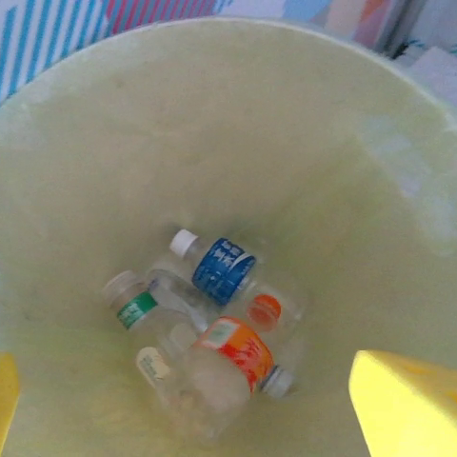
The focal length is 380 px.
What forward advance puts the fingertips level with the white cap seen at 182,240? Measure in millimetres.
Roughly 285 millimetres ahead of the tips.
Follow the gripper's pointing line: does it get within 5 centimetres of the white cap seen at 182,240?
No
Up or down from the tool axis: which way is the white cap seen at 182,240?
It's down in the gripper's frame.
